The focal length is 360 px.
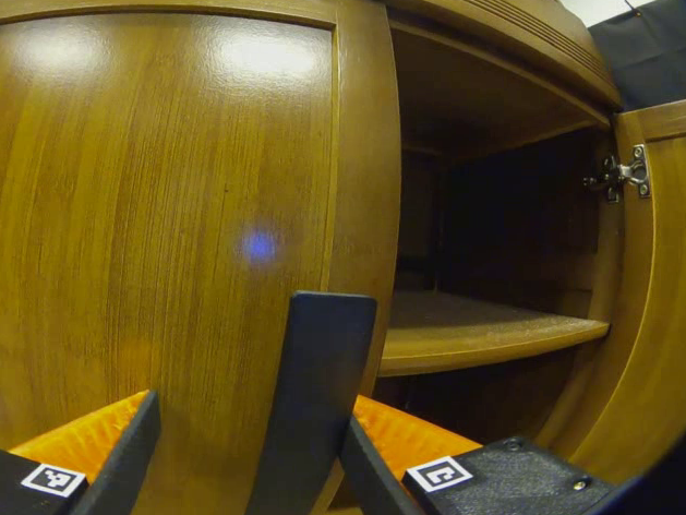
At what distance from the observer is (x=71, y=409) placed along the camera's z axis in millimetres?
114

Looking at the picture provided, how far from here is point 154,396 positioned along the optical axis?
0.412 ft

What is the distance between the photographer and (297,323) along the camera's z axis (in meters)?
0.12

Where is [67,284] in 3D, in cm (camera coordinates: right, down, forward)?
(-11.3, 1.6, 11.2)

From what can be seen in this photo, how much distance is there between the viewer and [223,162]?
0.13 metres

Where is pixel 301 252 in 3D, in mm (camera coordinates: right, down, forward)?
(-18, -2, 148)

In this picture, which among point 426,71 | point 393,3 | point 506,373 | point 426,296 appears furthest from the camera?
point 426,296

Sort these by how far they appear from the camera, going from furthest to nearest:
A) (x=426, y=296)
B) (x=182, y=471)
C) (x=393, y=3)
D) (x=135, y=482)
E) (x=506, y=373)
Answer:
(x=426, y=296) > (x=506, y=373) > (x=393, y=3) > (x=182, y=471) > (x=135, y=482)

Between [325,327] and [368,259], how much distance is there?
45 mm

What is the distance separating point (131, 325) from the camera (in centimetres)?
12.4

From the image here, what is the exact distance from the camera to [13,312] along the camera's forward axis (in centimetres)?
10.2

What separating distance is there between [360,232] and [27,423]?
7.96 inches

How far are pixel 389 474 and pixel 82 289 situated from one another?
14.0 cm

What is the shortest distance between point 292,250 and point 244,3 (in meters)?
0.14

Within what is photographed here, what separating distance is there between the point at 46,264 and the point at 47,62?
113mm

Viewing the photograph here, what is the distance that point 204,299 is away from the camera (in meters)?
0.14

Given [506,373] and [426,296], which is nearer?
[506,373]

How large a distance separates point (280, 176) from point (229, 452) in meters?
0.15

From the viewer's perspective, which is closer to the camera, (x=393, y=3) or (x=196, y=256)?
(x=196, y=256)

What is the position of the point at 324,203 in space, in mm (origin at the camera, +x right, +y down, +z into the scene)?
(-8, -26, 150)

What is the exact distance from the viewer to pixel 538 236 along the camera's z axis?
0.36 meters

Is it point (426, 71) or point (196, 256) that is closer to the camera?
point (196, 256)

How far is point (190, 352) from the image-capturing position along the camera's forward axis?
13.4 centimetres
